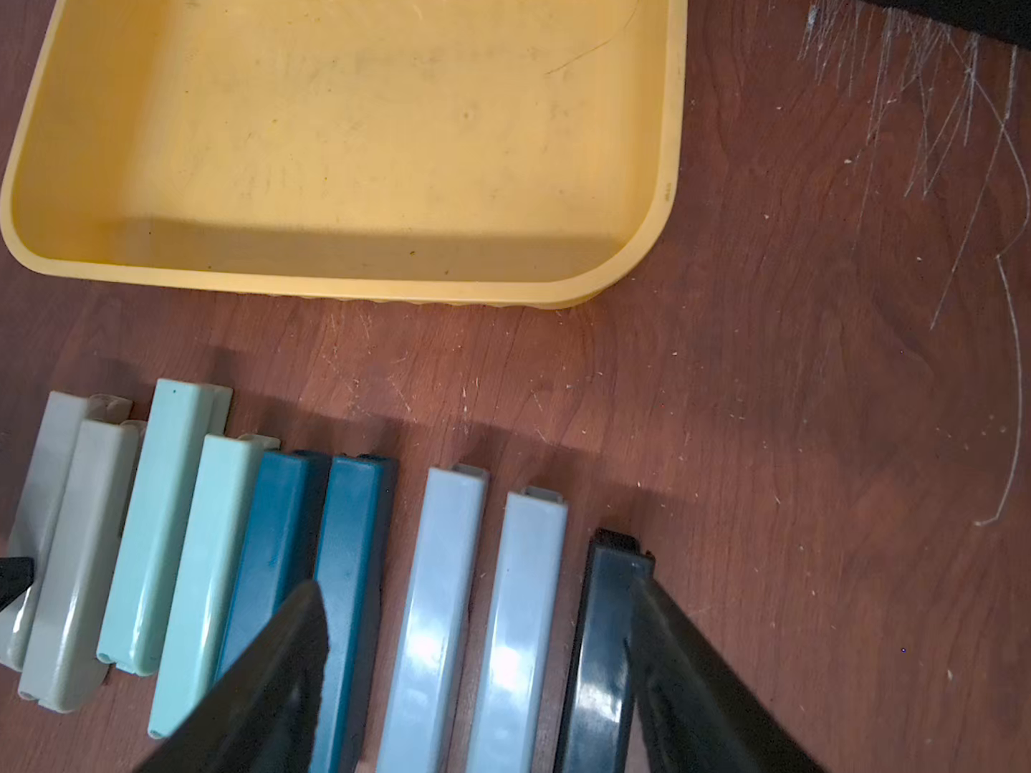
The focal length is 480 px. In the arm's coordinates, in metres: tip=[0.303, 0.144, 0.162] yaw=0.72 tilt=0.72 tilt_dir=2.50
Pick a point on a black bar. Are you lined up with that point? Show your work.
Black bar: at (602, 657)
Where the gripper would land if lowered straight down: (537, 533)
Offset right in the picture ~ 0.025 m
Offset up in the picture ~ -0.042 m
Picture right, in the arm's axes = (cos(yaw), sin(yaw)) = (cos(0.72), sin(0.72)) = (0.752, 0.659)
Picture up, in the arm's axes = (-sin(yaw), cos(yaw)) = (-0.659, 0.752)
Move = offset right * picture right + offset up * picture up = 0.025 * (0.752, 0.659) + (-0.042) * (-0.659, 0.752) = (0.046, -0.015) m
New position = tip + move = (0.303, 0.144) + (0.046, -0.015) = (0.349, 0.129) m
Distance to move = sqrt(0.046**2 + (-0.015)**2) = 0.048 m
Lined up (within 0.02 m)? 0.048 >= 0.02, so no
